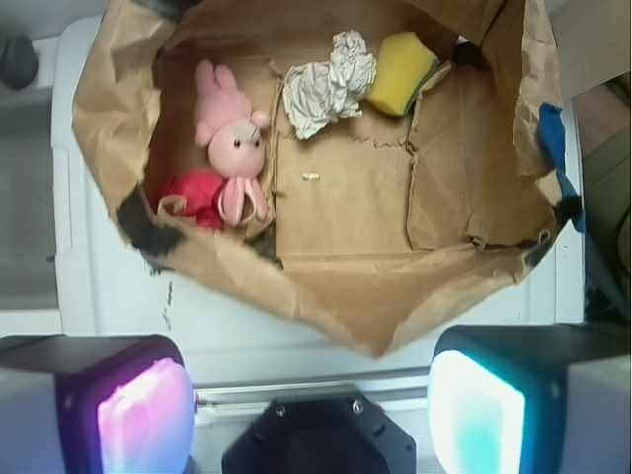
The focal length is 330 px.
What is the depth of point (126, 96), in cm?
14.8
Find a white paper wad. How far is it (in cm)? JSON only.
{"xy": [326, 84], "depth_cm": 21.0}
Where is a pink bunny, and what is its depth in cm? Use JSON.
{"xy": [232, 148], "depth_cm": 20.9}
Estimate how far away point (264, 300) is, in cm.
13.5
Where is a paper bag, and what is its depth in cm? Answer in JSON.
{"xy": [395, 305], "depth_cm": 15.1}
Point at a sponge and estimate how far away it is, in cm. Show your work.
Position in the image: (399, 74)
Opposite edges: (375, 106), (419, 40)
Apparent size = √((419 − 375)² + (106 − 40)²) = 79 px
Physical size ≈ 5.3 cm
Depth = focal length × physical size / apparent size = 330 × 5.3 / 79 = 22.1 cm
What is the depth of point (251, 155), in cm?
21.6
